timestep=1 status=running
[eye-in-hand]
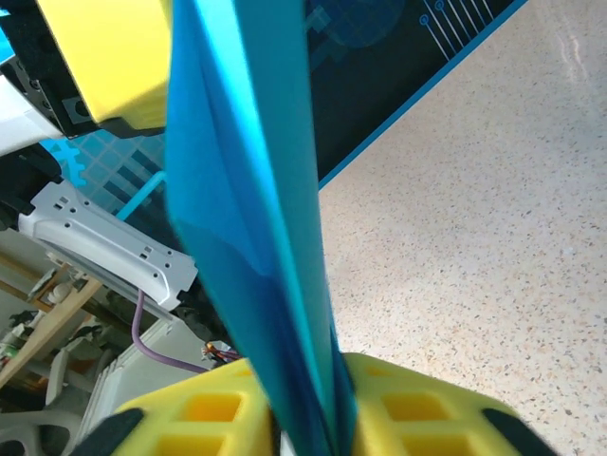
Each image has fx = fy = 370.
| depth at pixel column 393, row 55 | 0.73 m. |
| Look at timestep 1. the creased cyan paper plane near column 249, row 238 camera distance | 0.05 m. |
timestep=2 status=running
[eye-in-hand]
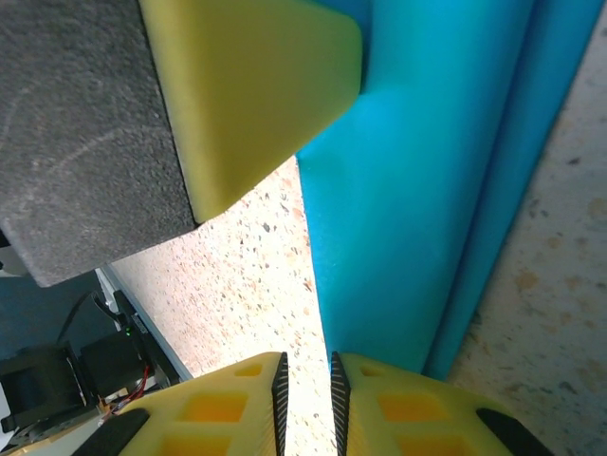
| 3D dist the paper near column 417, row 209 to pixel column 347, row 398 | 0.04 m. |
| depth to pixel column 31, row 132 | 0.05 m. |
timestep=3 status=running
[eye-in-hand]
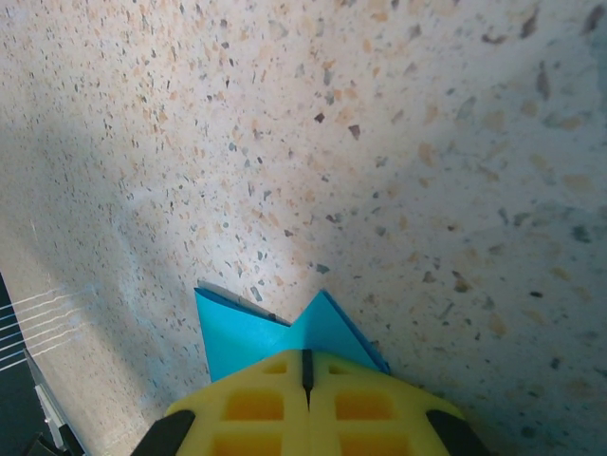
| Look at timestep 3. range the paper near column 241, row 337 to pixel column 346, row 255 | 0.05 m. |
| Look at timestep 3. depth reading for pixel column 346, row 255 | 0.08 m. |
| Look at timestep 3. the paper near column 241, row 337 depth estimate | 0.11 m. |
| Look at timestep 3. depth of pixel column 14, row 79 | 0.21 m. |
